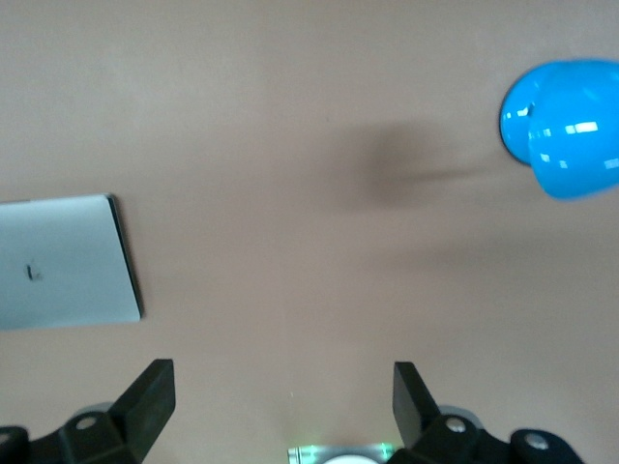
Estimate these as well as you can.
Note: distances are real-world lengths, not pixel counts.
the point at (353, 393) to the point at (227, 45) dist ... 59 cm
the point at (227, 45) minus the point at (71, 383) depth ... -16 cm
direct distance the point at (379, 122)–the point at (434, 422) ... 47 cm
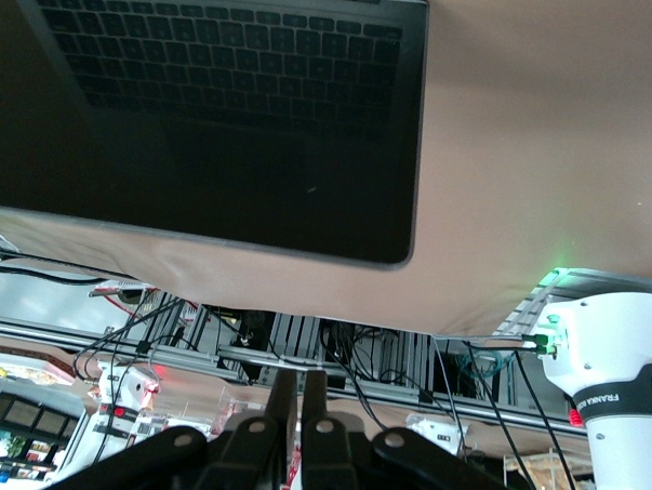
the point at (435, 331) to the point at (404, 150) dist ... 57 cm
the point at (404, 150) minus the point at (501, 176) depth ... -21 cm
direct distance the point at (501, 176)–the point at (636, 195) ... 12 cm
